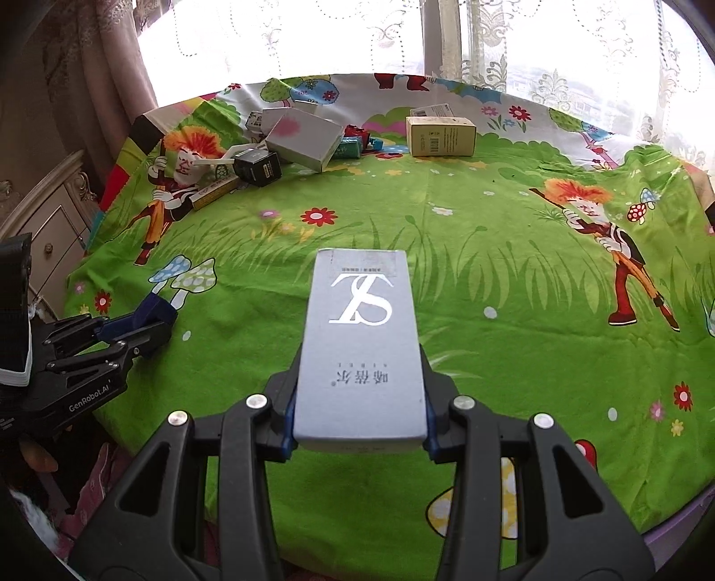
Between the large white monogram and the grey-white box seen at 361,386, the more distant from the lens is the large white monogram.
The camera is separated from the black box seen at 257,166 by 32.6cm.
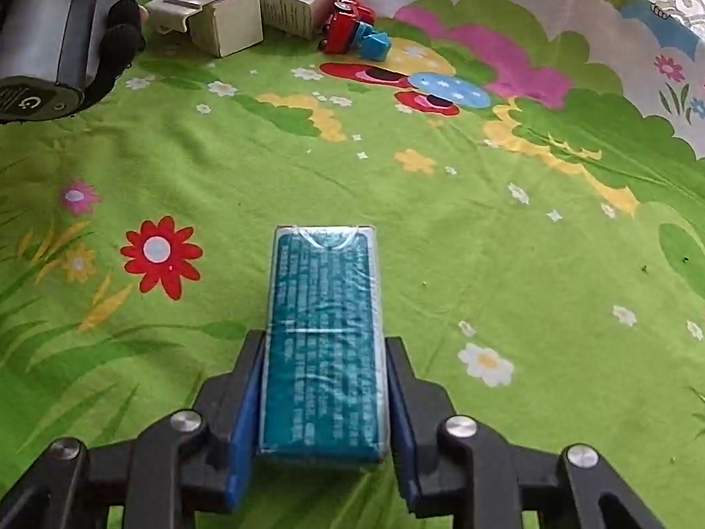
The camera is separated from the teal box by 9.4cm.
